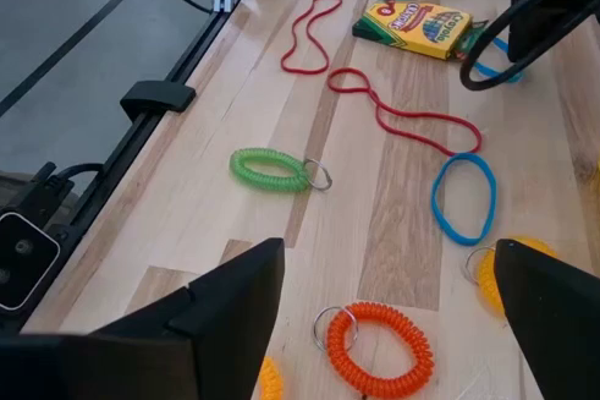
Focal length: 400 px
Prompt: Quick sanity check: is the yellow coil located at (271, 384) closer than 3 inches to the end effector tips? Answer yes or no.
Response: No.

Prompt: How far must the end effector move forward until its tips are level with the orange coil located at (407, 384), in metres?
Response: 0.051 metres.

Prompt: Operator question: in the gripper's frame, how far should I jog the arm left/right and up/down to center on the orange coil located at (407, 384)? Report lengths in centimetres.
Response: 1.6 centimetres right, 10.3 centimetres down.

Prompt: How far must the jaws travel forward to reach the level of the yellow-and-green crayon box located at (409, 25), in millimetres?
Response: 305 millimetres.

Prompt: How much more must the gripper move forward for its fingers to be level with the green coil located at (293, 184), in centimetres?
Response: 16.1 centimetres.

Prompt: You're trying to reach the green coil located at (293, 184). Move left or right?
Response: Left.

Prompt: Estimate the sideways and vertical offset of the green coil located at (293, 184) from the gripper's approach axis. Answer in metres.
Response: 0.051 metres left, 0.039 metres down.

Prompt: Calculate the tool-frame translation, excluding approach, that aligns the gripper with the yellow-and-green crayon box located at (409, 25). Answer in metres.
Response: 0.043 metres right, 0.066 metres up.

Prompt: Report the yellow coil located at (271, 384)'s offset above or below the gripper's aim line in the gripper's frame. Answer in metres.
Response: 0.106 metres down.

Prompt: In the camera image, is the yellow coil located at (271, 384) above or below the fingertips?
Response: Below.

